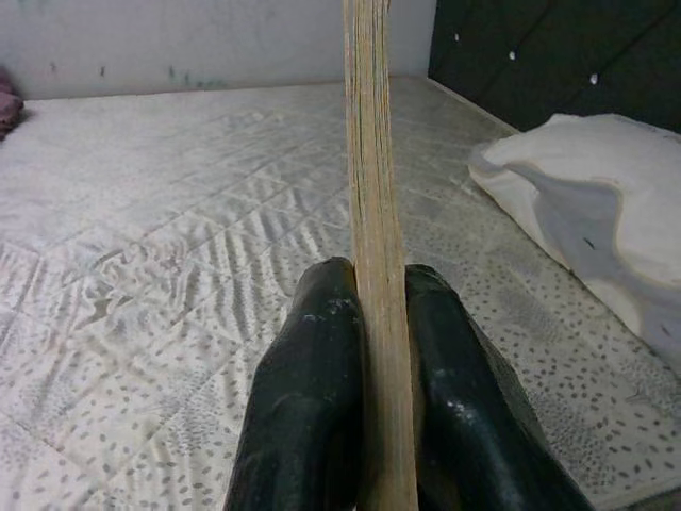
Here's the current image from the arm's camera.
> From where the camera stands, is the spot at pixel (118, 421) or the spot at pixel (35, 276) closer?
The spot at pixel (118, 421).
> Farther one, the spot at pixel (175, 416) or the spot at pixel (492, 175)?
The spot at pixel (492, 175).
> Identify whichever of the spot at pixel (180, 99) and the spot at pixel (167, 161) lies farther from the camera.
The spot at pixel (180, 99).
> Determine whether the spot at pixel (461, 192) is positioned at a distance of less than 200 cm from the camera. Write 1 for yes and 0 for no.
1
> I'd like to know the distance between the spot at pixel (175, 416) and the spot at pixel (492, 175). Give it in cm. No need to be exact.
63 cm.
